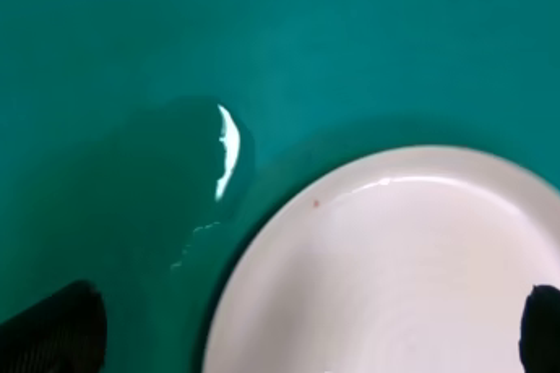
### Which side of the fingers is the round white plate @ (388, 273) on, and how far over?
Right: 0.034 meters.

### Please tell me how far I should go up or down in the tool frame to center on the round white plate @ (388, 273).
Down: 0.092 meters.

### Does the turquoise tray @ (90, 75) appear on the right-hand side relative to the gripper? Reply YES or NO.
NO.

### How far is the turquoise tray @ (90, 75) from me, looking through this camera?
0.217 meters.

